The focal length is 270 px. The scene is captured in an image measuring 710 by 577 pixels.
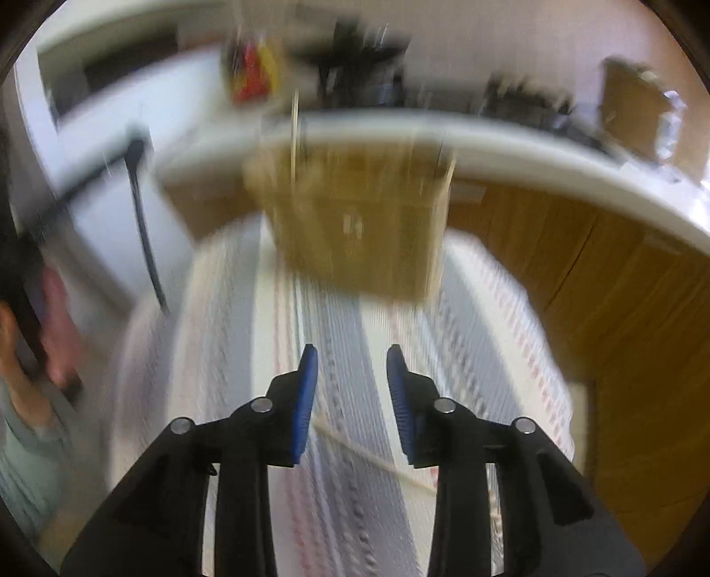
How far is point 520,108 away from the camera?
1.371ft

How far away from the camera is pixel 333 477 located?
194 mm

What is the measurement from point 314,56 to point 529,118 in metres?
0.460

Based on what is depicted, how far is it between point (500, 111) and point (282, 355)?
1.919ft

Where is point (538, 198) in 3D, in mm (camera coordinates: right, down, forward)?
(291, -142, 341)

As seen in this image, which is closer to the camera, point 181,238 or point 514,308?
point 514,308

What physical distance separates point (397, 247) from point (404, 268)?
27mm

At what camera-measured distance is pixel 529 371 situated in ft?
0.711

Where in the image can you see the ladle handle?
[144,231]

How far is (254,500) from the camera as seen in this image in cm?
4.7

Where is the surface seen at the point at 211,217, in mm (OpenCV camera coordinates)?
(-366, -183, 620)

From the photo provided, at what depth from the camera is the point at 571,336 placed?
566 mm

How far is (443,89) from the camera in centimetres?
54.3

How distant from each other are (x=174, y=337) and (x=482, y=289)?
1.297 feet

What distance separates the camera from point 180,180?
20.88 inches

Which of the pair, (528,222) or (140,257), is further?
(140,257)

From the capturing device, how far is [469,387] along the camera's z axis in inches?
8.78

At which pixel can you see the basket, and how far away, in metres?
(355,231), 0.227 metres

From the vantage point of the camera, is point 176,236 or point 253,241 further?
point 176,236
